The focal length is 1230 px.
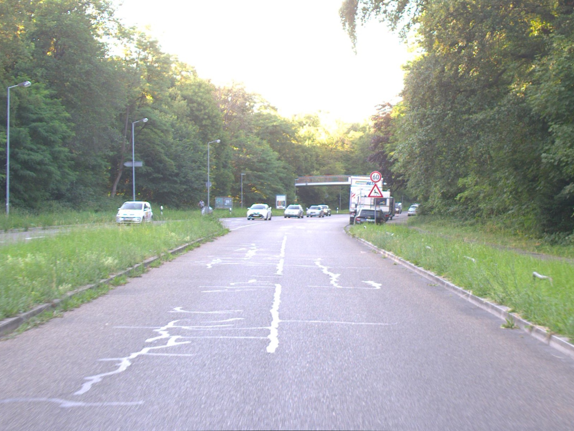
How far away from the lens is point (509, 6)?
128 feet

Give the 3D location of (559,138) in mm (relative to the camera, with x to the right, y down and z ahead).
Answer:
(8665, -2449, 39196)

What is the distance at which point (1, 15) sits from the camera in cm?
7203

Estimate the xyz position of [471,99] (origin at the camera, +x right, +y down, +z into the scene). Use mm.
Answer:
(6200, -3881, 41374)

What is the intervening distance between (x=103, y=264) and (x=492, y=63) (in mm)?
21885

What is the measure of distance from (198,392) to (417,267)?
19650mm

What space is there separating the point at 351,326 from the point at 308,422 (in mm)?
6595

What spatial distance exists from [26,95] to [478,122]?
41737mm

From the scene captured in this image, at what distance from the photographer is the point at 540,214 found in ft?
146

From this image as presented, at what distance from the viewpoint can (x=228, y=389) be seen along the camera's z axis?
9891 millimetres

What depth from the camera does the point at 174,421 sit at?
27.7ft

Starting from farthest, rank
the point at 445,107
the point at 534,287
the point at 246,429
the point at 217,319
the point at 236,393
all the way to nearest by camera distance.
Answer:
the point at 445,107
the point at 534,287
the point at 217,319
the point at 236,393
the point at 246,429

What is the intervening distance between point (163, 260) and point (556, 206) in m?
18.8

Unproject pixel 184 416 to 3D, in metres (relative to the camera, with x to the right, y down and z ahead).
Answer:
(-0.72, 1.40, 8.63)

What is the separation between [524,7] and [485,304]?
2652 centimetres

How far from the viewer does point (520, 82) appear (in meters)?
42.8

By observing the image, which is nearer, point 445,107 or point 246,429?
point 246,429

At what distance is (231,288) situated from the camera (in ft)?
69.3

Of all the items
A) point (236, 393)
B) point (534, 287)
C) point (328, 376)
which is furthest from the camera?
point (534, 287)

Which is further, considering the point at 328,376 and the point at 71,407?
the point at 328,376

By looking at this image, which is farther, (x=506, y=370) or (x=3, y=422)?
(x=506, y=370)

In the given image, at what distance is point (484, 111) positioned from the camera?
42.1 m

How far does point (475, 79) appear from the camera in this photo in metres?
46.6
